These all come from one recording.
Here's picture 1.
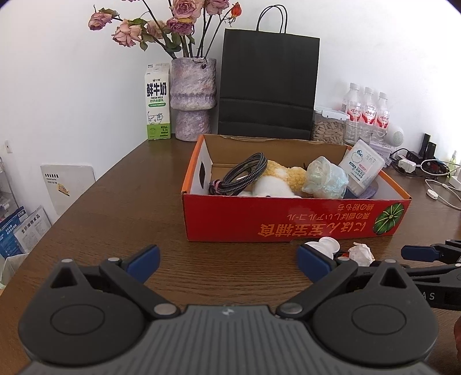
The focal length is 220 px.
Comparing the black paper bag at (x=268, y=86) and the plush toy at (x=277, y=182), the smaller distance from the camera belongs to the plush toy.
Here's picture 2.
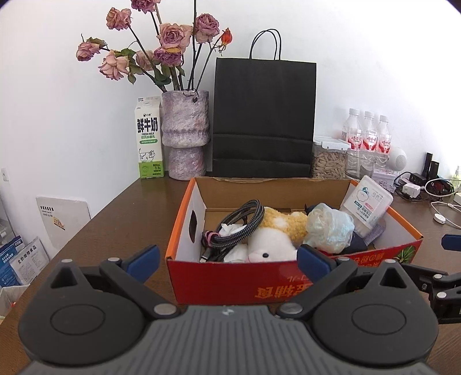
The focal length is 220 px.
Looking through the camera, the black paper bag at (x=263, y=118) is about 502 mm away.
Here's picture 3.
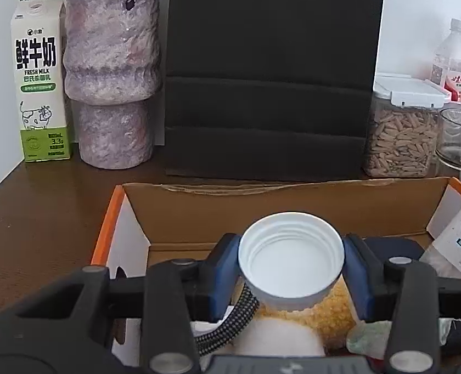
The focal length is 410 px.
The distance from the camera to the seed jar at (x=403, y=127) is 496 mm.
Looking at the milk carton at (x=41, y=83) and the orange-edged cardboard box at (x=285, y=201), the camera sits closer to the orange-edged cardboard box.
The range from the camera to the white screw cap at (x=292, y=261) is 137 mm.
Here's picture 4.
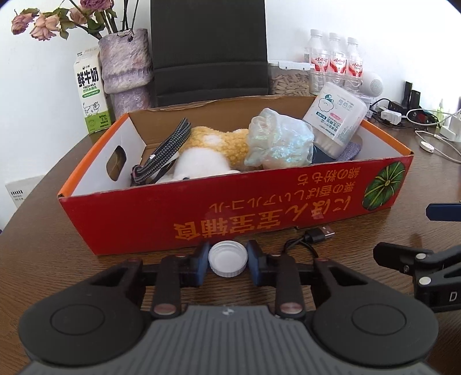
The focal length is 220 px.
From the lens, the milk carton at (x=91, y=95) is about 427 mm away.
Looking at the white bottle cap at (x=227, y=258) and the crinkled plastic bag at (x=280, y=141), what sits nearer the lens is the white bottle cap.
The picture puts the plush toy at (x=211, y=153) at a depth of 201 mm.
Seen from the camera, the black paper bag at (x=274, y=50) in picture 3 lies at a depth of 460 mm.
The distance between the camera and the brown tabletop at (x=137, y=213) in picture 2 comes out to 412 mm.
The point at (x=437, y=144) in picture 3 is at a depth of 488 mm.
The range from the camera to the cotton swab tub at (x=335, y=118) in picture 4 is 225 mm.
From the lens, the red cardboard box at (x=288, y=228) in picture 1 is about 250 mm away.
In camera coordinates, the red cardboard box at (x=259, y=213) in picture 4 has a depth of 161 mm.
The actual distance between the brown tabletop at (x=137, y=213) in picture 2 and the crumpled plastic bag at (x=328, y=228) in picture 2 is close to 352 mm.
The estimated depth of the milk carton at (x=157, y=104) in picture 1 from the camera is 563 mm.
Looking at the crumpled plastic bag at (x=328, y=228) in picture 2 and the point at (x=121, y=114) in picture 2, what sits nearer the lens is the crumpled plastic bag at (x=328, y=228) in picture 2.
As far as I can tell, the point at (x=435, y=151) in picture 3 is 492 mm from the camera.
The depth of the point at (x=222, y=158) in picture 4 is 202 mm.
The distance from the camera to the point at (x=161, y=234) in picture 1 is 274 mm.
